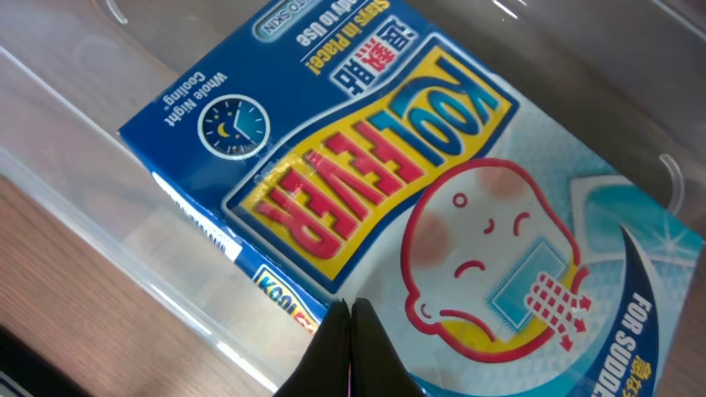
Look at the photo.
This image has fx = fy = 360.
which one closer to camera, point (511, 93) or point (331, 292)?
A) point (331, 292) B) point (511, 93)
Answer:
A)
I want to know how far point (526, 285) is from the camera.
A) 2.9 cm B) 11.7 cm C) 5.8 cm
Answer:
B)
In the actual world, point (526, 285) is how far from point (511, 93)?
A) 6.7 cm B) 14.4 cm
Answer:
A)
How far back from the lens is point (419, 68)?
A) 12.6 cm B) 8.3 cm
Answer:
A)
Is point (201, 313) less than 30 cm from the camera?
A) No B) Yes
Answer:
B)
